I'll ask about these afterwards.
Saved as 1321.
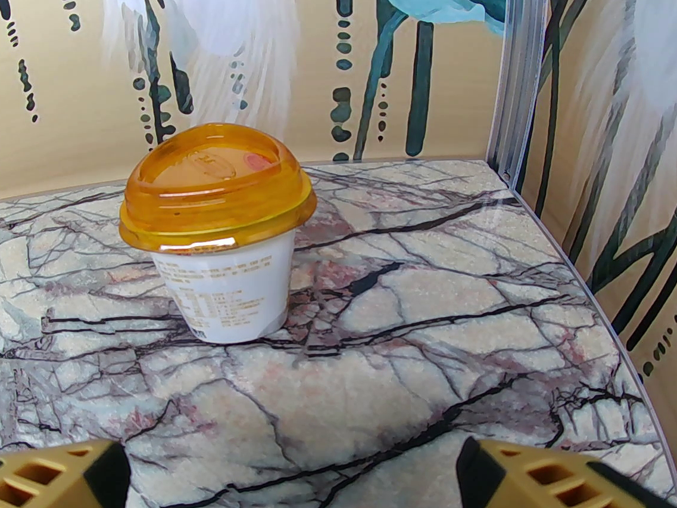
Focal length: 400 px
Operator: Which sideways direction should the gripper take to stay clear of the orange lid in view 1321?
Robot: right
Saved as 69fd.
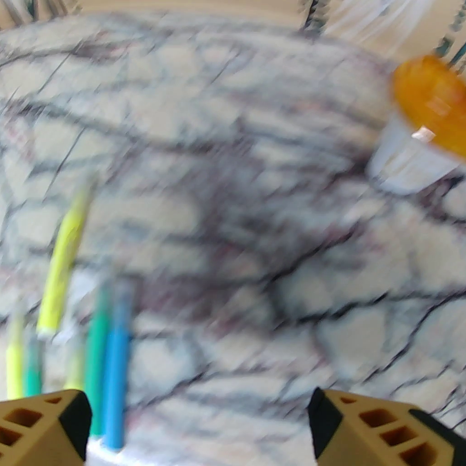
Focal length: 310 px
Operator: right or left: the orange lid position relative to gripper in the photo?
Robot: right
